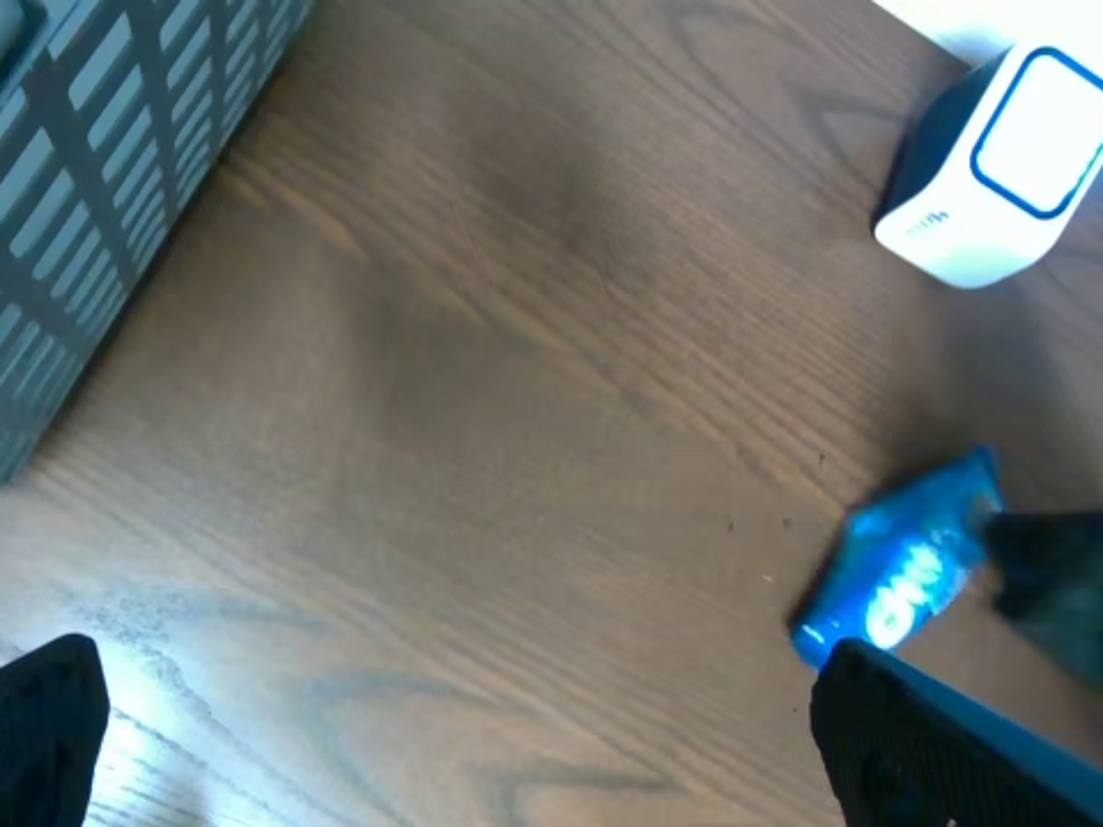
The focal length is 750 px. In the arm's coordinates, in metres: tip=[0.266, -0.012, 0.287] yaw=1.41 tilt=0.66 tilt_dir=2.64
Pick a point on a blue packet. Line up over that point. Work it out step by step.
Blue packet: at (906, 559)
Spot straight below the gripper: (305, 567)
Gap right in the picture ≈ 0.338 m
Gap up in the picture ≈ 0.004 m
Picture right, in the arm's axes = (cos(yaw), sin(yaw)) = (cos(1.41), sin(1.41)) = (0.160, 0.987)
Picture up, in the arm's axes = (-sin(yaw), cos(yaw)) = (-0.987, 0.160)
Move = gap right × picture right + gap up × picture up = 0.338 × (0.160, 0.987) + 0.004 × (-0.987, 0.160) = (0.050, 0.334) m
New position = tip + move = (0.266, -0.012) + (0.050, 0.334) = (0.316, 0.322) m
Length of the move = √(0.050² + 0.334²) = 0.338 m
Lined up already (within 0.02 m)? 0.338 ≥ 0.02, so no
